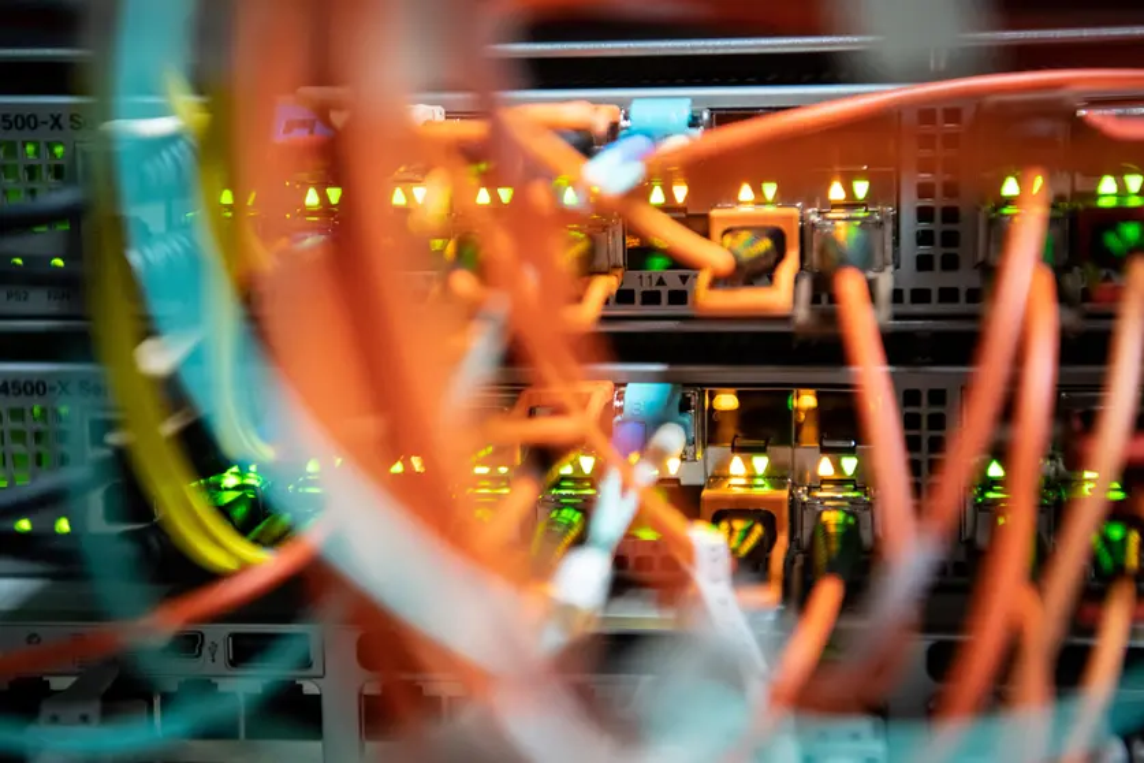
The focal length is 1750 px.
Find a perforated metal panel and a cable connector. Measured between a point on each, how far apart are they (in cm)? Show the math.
Perforated metal panel: pixel (936, 216), depth: about 29.6 cm
Cable connector: pixel (725, 599), depth: about 27.2 cm
Difference across the image: about 7.2 cm
Depth difference = 29.6 - 27.2 = 2.4 cm
Distance = sqrt(difference across the image^2 + depth difference^2) = sqrt(7.2^2 + 2.4^2) = 7.6 cm
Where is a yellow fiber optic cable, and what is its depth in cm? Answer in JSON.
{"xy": [148, 421], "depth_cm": 27.3}
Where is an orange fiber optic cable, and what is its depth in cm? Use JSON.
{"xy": [1016, 514], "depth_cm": 26.4}
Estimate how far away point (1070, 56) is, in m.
0.29
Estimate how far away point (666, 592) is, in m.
0.30
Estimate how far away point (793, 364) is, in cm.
30.4
